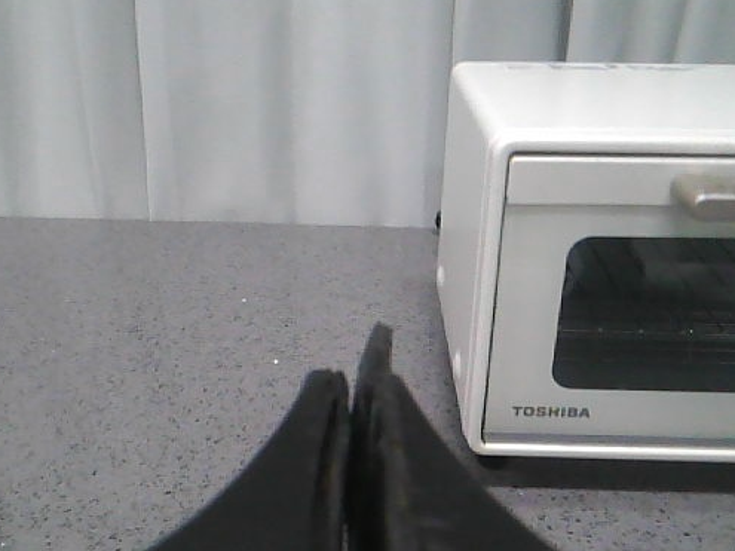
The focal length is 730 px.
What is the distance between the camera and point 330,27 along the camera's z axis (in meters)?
0.697

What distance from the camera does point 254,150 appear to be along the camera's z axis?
750 mm

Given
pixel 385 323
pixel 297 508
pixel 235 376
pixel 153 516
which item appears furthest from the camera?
pixel 385 323

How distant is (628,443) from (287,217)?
47.6cm

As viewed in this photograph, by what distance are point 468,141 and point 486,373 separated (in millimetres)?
130

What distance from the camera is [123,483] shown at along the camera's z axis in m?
0.418

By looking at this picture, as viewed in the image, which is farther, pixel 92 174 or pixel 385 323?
pixel 92 174

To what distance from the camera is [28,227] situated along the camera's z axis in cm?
76.1

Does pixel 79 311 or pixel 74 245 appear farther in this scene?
pixel 74 245

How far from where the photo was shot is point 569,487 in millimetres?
419

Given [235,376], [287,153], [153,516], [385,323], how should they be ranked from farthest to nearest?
[287,153], [385,323], [235,376], [153,516]

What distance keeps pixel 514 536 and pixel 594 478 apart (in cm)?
38.2

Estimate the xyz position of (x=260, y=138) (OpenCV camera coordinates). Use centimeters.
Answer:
(-11.0, -14.0, 74.5)

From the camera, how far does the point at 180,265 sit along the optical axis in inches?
26.88

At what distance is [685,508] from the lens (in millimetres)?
404

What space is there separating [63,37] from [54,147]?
11.4 cm

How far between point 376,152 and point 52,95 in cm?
32.9

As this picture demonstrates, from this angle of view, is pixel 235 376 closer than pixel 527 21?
Yes

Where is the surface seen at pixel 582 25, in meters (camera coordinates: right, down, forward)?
(0.200, -0.232, 0.677)

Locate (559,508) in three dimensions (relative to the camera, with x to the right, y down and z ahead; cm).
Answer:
(10.5, 12.7, 40.4)

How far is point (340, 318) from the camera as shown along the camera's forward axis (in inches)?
23.43

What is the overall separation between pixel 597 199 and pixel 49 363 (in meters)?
0.397

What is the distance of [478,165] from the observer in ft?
1.220
